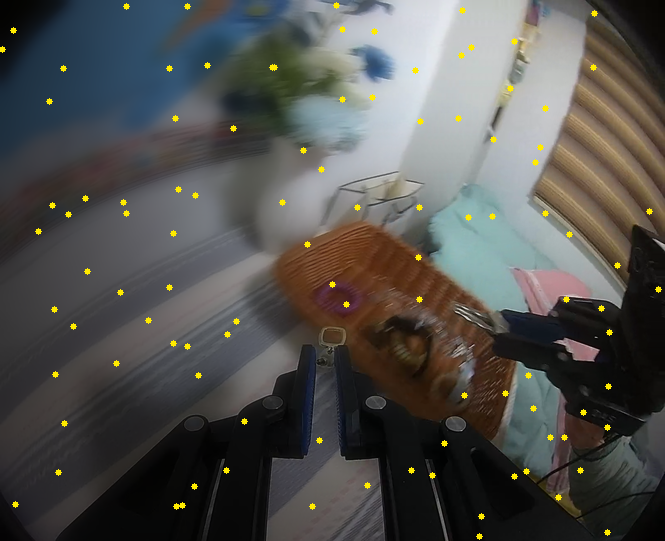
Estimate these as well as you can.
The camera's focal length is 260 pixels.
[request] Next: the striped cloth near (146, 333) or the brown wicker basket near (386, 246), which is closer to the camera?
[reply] the striped cloth
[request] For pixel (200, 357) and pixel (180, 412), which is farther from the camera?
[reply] pixel (200, 357)
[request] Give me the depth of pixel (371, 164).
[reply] 0.599 m
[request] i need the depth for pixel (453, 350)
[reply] 0.294 m
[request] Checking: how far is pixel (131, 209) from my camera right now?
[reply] 0.219 m
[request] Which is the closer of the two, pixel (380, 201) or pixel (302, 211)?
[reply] pixel (302, 211)
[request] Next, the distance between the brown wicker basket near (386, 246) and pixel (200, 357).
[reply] 0.283 m
